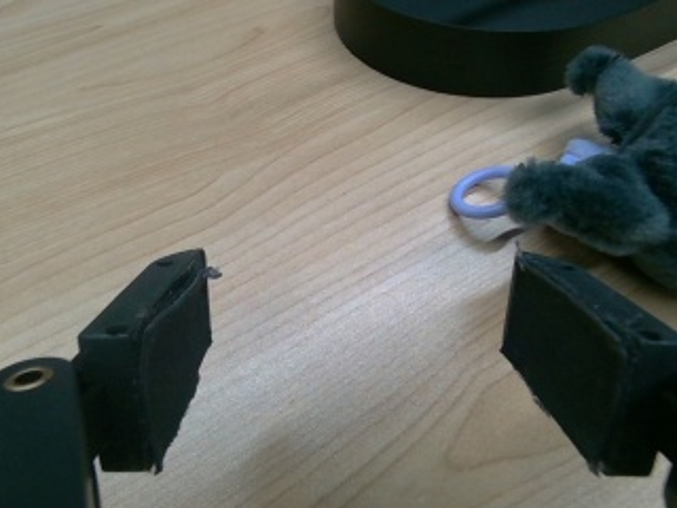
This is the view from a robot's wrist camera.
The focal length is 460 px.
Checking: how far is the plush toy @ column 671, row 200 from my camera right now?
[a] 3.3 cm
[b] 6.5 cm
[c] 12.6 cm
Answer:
[c] 12.6 cm
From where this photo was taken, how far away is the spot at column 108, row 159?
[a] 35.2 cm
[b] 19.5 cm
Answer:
[b] 19.5 cm
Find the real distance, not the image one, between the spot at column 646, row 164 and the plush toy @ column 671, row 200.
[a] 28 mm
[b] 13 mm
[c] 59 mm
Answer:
[b] 13 mm
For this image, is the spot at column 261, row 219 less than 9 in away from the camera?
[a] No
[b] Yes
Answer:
[b] Yes
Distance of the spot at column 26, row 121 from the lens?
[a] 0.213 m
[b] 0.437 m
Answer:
[a] 0.213 m
